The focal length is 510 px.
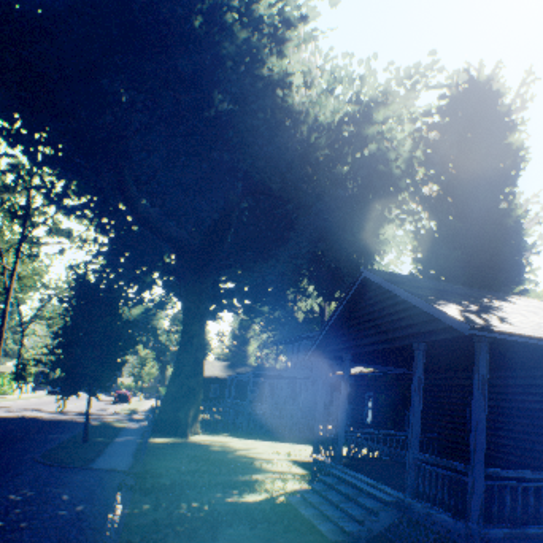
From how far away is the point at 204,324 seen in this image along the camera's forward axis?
33943 millimetres

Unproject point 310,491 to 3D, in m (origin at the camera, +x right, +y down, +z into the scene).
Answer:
(1.19, 6.38, 14.33)

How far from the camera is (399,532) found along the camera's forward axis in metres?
10.7

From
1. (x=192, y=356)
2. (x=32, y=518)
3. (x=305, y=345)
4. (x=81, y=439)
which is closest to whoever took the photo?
(x=32, y=518)

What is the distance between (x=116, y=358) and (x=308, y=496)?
14011 mm

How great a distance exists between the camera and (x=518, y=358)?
11829mm

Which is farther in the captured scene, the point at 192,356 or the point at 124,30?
the point at 192,356

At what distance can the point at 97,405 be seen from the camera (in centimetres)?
5871

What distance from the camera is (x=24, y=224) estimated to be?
47.5 meters

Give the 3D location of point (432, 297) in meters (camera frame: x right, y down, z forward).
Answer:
(3.57, 0.59, 10.70)

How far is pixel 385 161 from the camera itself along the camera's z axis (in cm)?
2668

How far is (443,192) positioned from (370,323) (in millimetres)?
13809

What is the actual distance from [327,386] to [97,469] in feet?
87.2

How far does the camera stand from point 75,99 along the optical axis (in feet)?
85.4

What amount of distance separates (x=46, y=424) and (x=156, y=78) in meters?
21.3

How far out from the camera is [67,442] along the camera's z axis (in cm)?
2393

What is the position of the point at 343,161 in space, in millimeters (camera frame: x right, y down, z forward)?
(3475, -5001, 23417)

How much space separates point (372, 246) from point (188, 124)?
11913mm

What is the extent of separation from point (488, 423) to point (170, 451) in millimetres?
14695

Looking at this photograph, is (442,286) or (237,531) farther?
(442,286)

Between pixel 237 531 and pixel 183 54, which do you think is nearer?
pixel 237 531

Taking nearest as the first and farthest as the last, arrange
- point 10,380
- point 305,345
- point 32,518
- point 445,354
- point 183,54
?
1. point 32,518
2. point 445,354
3. point 183,54
4. point 305,345
5. point 10,380

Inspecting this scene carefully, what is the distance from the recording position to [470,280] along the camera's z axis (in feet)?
73.7
